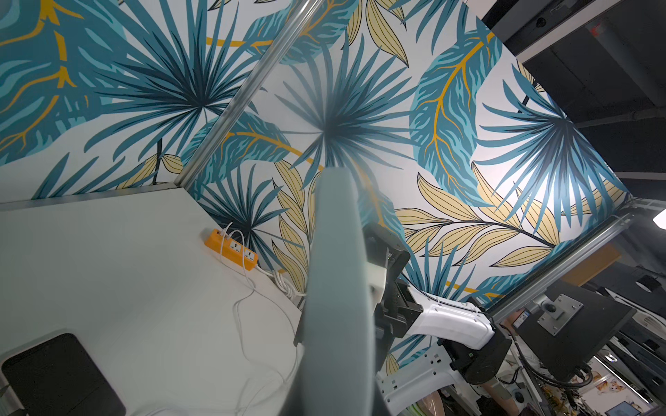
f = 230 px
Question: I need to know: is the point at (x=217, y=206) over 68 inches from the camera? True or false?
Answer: false

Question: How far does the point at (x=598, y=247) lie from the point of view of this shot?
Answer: 26.3 inches

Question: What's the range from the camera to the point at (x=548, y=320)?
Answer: 27.7 inches

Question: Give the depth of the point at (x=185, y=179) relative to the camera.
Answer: 31.5 inches

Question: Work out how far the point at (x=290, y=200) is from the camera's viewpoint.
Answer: 30.9 inches

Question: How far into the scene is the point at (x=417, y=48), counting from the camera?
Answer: 25.8 inches

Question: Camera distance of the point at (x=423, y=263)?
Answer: 29.9 inches

